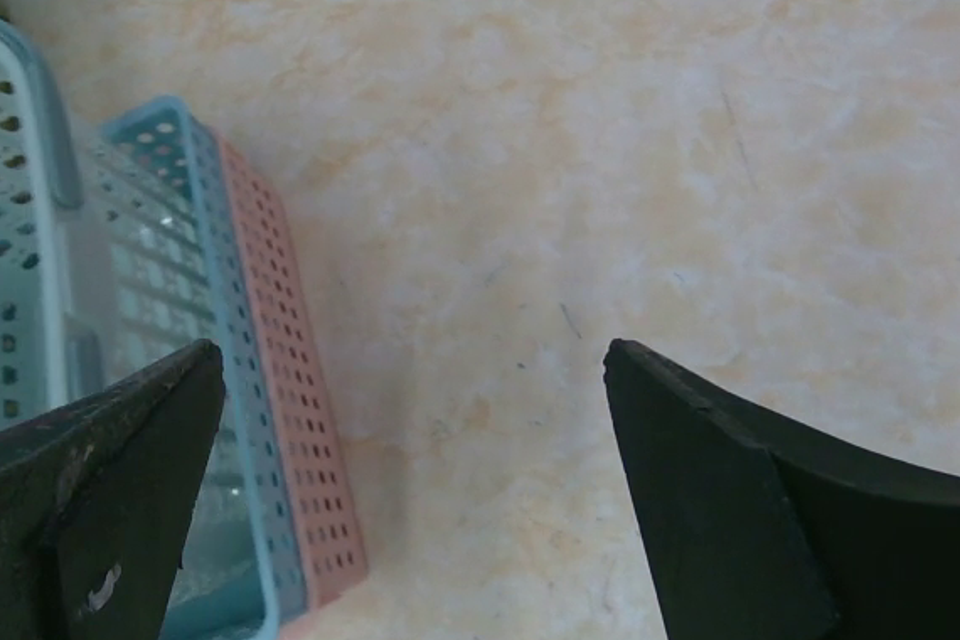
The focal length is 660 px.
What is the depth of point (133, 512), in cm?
10.2
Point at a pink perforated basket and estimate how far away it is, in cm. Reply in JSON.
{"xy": [324, 511], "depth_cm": 35.3}
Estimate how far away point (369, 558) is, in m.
0.383
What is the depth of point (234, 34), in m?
0.539
